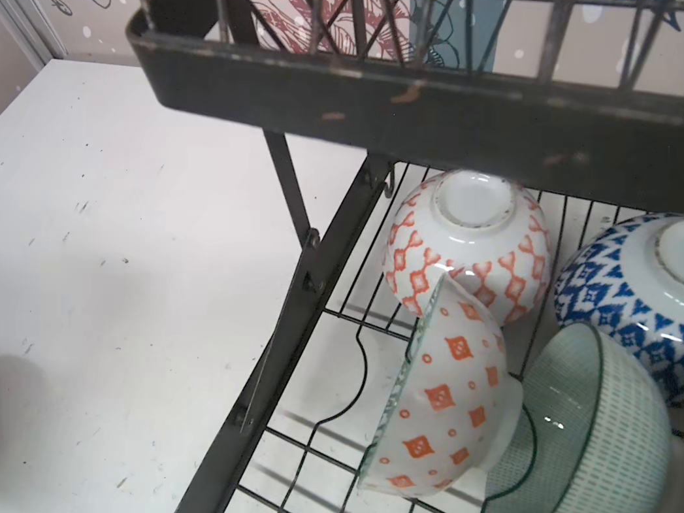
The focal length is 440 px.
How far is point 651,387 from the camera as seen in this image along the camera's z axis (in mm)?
187

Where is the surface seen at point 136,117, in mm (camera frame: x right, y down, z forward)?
(-249, -154, 530)

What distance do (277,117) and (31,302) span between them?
0.406 metres

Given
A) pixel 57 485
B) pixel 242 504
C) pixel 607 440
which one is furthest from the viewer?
pixel 57 485

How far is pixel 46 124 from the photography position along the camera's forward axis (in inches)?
21.56

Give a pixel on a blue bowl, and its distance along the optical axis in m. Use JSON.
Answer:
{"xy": [670, 297], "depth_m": 0.239}

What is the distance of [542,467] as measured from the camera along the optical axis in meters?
0.246

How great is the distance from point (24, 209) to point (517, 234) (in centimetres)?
49.4

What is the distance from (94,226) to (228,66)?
1.331 feet

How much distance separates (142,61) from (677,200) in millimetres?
120

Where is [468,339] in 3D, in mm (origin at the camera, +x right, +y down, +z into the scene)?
(55, 35, 197)

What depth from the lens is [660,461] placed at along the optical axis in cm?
17.1

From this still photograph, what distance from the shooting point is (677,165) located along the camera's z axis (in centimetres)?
8.0

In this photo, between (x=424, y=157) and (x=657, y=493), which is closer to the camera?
(x=424, y=157)

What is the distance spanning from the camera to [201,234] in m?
0.412

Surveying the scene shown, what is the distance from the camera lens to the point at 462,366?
0.626 feet

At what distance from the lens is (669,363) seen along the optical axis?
0.238 m

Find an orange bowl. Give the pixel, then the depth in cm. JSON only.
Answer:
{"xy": [466, 243], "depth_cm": 27.1}

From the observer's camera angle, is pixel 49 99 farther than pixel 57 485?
Yes
